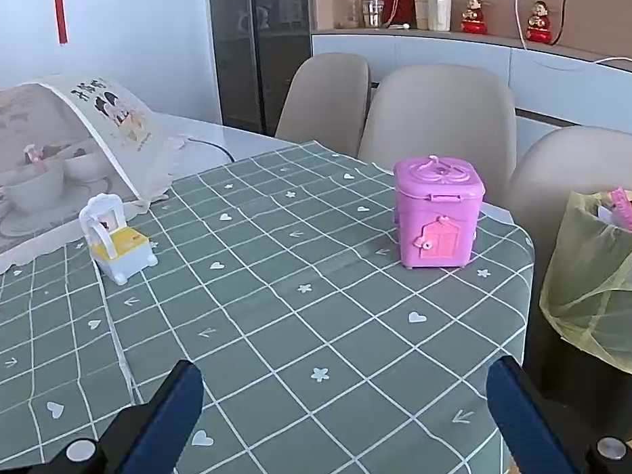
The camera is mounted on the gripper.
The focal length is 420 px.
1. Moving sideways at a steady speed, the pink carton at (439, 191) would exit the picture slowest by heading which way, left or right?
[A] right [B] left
B
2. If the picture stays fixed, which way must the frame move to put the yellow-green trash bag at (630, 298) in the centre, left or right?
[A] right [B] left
A
